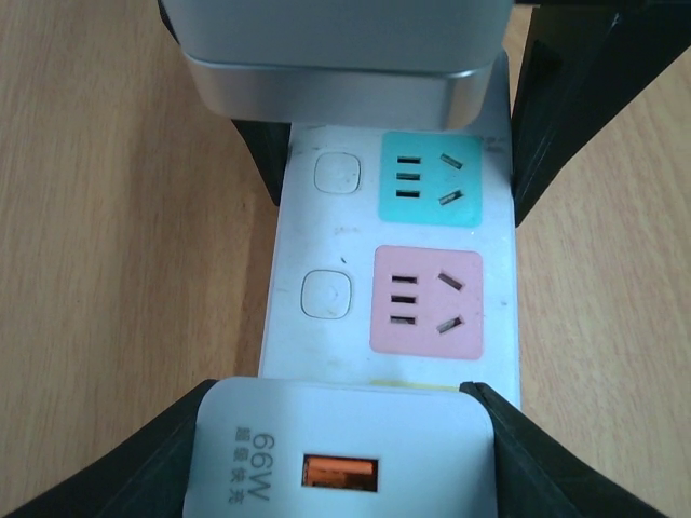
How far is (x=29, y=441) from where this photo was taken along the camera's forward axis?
0.491 feet

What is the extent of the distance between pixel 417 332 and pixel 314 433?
62 millimetres

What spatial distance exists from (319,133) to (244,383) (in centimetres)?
9.8

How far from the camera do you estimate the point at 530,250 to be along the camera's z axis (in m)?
0.165

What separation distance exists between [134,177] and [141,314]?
59 mm

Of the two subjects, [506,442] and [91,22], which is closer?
[506,442]

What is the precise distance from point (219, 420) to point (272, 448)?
10mm

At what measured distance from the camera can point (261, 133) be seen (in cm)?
13.0

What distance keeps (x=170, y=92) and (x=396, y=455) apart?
0.183 metres

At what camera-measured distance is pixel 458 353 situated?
4.93 inches

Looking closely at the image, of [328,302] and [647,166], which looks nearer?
[328,302]

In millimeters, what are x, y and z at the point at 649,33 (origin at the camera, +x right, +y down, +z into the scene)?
(67, -48, 91)

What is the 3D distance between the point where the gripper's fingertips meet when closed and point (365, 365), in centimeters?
3.0

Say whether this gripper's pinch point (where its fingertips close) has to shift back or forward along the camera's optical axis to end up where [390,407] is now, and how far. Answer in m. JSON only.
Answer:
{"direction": "back", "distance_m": 0.022}

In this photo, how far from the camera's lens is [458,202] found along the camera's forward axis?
0.455ft

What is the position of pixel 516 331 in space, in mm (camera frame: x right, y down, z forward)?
(53, 23, 128)

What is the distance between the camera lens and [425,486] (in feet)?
0.228

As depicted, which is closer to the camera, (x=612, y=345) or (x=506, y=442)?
(x=506, y=442)

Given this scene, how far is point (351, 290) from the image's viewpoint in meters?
0.132

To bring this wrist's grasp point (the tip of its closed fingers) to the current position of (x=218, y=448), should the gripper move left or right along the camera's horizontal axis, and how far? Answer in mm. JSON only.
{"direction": "left", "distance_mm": 22}

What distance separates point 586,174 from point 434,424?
14.7cm

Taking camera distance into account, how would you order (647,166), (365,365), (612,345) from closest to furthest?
(365,365), (612,345), (647,166)

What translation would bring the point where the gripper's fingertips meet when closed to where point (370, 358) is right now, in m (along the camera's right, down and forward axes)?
(0.008, -0.003, 0.030)

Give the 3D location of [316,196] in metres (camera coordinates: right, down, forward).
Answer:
(-0.008, -0.020, 0.141)

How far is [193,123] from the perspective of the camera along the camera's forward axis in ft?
0.608

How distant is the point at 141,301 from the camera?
163 mm

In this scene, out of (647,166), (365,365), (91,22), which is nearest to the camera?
(365,365)
